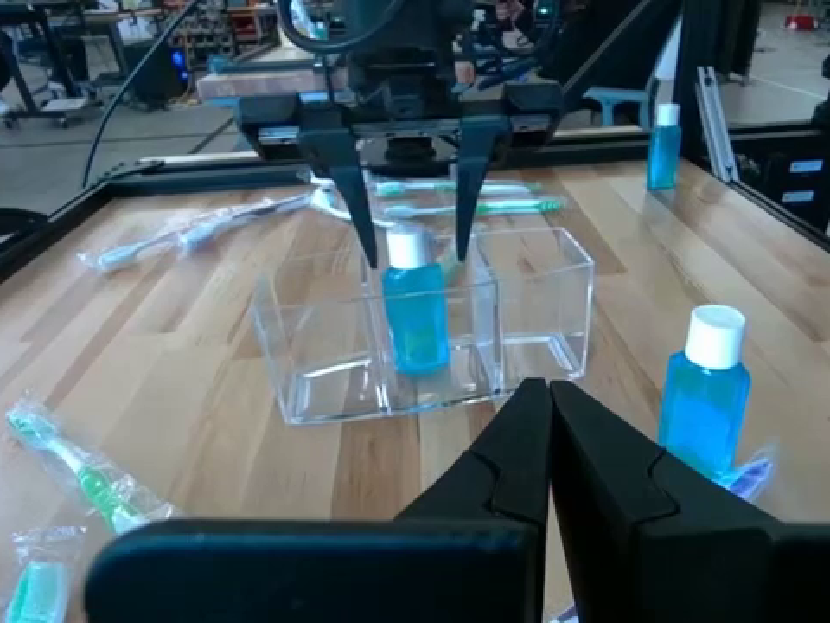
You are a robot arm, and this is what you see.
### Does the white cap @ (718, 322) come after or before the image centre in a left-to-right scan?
After

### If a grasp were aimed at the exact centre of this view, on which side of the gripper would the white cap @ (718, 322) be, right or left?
Right

